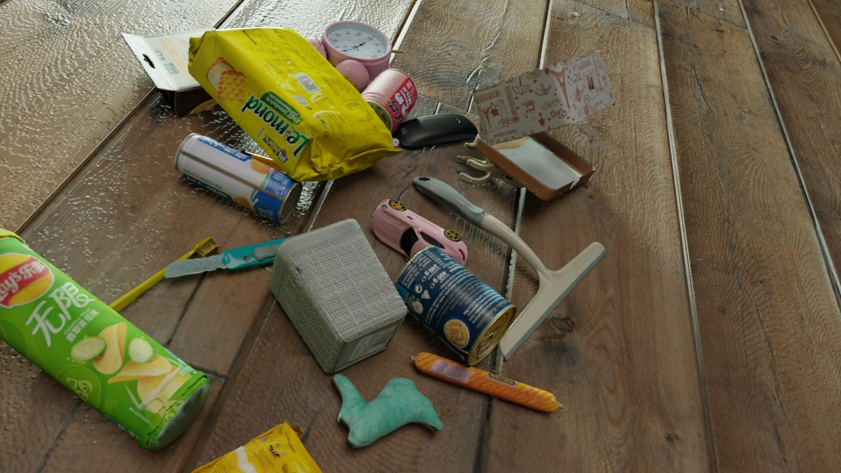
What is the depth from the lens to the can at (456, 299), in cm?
62.4
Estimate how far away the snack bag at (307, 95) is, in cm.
72.5
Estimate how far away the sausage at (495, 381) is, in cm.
61.2
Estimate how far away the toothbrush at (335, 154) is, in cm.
76.7
